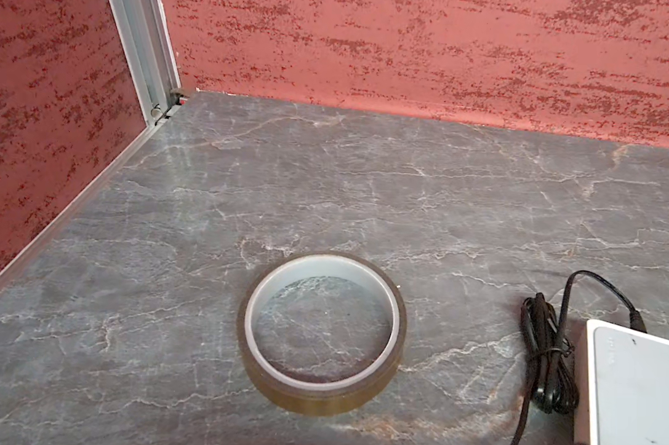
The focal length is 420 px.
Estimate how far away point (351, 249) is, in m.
0.284
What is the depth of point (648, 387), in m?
0.186
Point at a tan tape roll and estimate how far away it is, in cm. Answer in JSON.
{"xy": [309, 397], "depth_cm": 19.7}
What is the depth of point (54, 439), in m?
0.190
